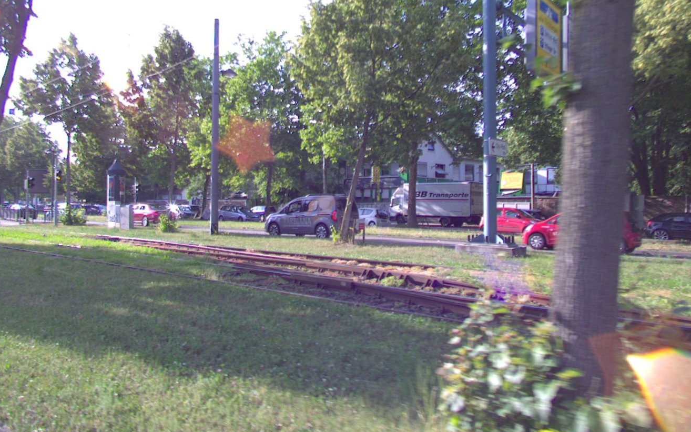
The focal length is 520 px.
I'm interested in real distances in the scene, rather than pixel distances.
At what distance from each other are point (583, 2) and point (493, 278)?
24.6 feet

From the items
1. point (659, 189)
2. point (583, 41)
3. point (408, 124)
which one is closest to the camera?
point (583, 41)

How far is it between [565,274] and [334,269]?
4463mm

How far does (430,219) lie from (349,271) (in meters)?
32.5

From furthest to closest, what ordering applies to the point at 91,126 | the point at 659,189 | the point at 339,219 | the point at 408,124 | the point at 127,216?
the point at 659,189 > the point at 91,126 > the point at 127,216 > the point at 339,219 > the point at 408,124

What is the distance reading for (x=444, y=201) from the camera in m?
41.5

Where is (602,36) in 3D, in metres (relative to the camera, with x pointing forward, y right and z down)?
(2.18, 1.04, -0.71)

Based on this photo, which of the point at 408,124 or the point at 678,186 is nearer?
the point at 408,124

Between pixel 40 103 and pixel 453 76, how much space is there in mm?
23453

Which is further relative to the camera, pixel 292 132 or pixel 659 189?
pixel 292 132

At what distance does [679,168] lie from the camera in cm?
4221

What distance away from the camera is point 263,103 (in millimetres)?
42788

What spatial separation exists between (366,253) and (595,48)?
12.5 metres

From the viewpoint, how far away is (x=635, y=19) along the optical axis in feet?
7.05

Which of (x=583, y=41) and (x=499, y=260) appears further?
(x=499, y=260)

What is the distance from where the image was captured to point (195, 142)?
3950cm

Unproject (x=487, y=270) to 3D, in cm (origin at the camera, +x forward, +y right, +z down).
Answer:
(1074, 281, 104)

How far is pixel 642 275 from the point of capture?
1044 cm

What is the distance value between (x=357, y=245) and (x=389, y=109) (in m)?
4.29

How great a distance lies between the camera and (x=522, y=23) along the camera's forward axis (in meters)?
2.24

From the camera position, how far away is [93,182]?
162ft

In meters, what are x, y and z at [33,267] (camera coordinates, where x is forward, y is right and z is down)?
(10.71, -6.59, 1.07)

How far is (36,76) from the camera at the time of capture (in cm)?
2798
